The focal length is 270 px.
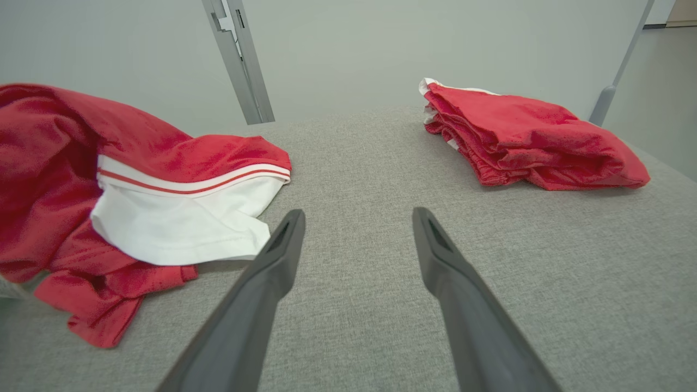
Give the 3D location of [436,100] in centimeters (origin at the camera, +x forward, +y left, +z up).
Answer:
(28.2, -9.3, 9.9)

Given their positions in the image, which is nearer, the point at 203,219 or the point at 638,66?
the point at 203,219

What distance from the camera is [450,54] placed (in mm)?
650

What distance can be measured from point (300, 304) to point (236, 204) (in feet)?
0.356

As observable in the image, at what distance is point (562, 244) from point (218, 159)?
293 millimetres

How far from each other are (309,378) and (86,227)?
155 mm

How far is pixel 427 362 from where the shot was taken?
5.64 inches

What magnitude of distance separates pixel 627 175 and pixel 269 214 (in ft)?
0.953

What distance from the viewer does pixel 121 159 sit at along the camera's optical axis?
17.8 cm

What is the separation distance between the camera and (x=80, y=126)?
0.152m

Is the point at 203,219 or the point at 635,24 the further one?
the point at 635,24

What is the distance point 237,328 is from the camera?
6.2 centimetres

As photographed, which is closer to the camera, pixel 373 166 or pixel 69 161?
pixel 69 161

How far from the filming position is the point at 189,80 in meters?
0.638

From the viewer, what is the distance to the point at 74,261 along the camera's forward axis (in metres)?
0.150

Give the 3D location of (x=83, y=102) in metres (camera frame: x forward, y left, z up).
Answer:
(0.154, 0.158, 0.056)

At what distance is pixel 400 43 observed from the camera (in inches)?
24.79

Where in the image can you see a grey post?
[239,60]
